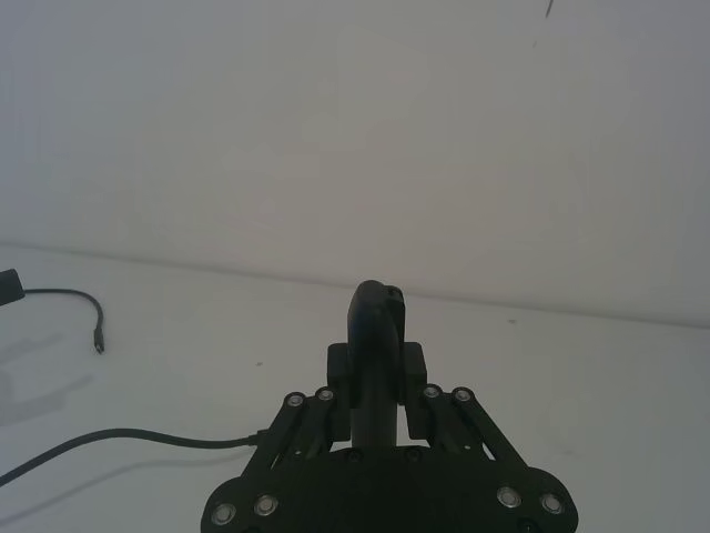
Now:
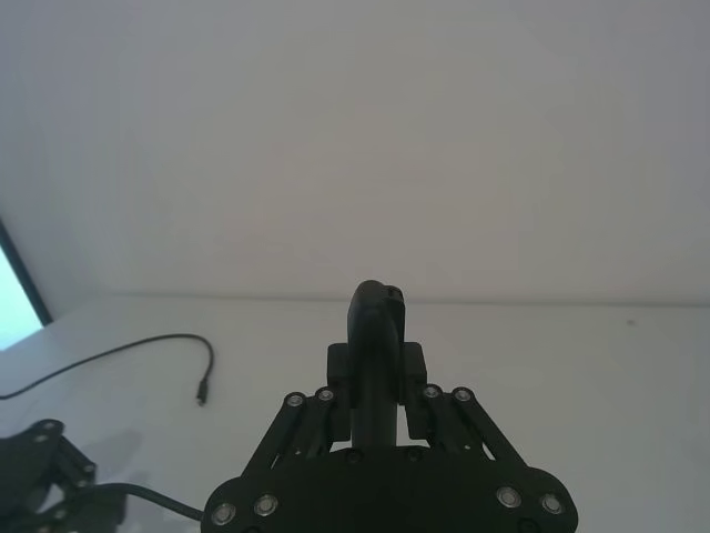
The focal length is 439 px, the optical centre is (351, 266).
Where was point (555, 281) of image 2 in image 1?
[485, 272]
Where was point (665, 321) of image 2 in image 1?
[577, 318]
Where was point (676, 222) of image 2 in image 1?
[598, 227]
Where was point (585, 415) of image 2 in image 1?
[499, 397]
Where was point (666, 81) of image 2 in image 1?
[606, 91]
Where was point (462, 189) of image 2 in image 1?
[408, 169]
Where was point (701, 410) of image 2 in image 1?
[599, 397]
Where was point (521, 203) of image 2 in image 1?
[463, 191]
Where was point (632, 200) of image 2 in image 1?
[563, 201]
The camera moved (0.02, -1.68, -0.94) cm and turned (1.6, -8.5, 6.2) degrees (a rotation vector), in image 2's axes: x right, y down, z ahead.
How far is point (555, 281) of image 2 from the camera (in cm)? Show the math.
In image 1: (485, 272)
Lens distortion: small
Without the rotation = (485, 272) rotated by (-1.6, 8.5, -6.2) degrees = (561, 266)
Shift in y = 266 - 281 = -15 px
Pixels from centre = 266 - 266 = 0 px
Depth = (focal length × move down - pixels from centre × move ahead) / shift = (439 × (-1.68) - 0 × (-0.94)) / (-15) = (-737.52 - 0) / (-15) = -737.52 / (-15) = 49.2 cm
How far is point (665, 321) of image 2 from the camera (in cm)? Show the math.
In image 1: (577, 318)
Lens distortion: small
Without the rotation = (577, 318) rotated by (-1.6, 8.5, -6.2) degrees = (673, 305)
Shift in y = 305 - 321 = -16 px
Pixels from centre = 305 - 266 = 39 px
Depth = (focal length × move down - pixels from centre × move ahead) / shift = (439 × (-1.68) - 39 × (-0.94)) / (-16) = (-737.52 - (-36.66)) / (-16) = -700.86 / (-16) = 43.8 cm
